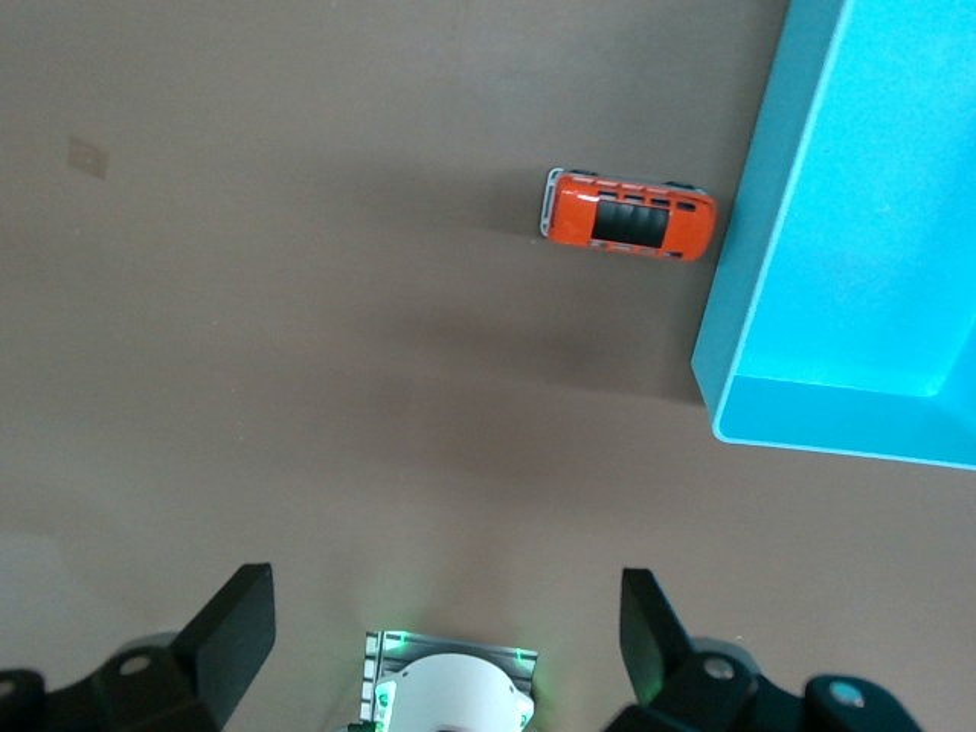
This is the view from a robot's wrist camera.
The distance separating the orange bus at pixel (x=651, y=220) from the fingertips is 31cm.
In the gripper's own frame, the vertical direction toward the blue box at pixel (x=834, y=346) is up.
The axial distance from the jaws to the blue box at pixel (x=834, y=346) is 33cm.
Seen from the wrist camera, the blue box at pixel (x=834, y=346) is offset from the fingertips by 30cm to the right.
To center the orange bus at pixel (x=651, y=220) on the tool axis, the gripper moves 12cm to the right and 13cm up.
